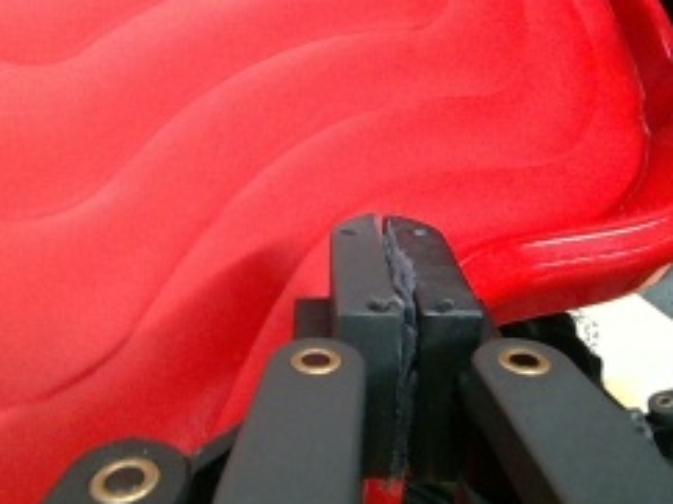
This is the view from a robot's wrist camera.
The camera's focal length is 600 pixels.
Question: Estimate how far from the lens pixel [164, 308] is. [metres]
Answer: 0.111 metres

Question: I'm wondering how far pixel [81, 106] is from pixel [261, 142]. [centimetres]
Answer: 3.9 centimetres

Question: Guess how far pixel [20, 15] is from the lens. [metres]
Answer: 0.107 metres

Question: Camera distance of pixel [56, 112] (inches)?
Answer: 4.2 inches

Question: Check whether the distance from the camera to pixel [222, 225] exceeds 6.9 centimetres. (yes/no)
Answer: yes

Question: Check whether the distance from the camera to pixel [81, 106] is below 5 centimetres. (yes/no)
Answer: no

